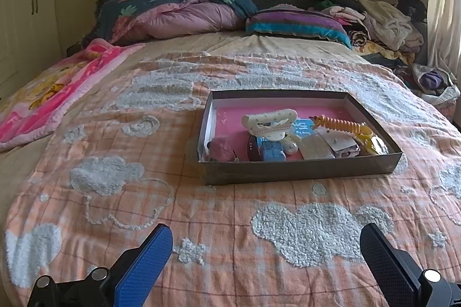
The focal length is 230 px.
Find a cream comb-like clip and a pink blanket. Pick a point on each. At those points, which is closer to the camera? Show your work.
Cream comb-like clip: at (272, 125), depth ≈ 31.7 cm
Pink blanket: at (101, 58), depth ≈ 72.6 cm
Compare the depths: 31.7 < 72.6
Closer: cream comb-like clip
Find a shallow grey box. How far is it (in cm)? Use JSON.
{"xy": [214, 172], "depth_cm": 28.6}
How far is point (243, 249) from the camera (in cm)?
23.6
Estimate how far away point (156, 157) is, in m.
0.332
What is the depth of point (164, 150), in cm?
34.5
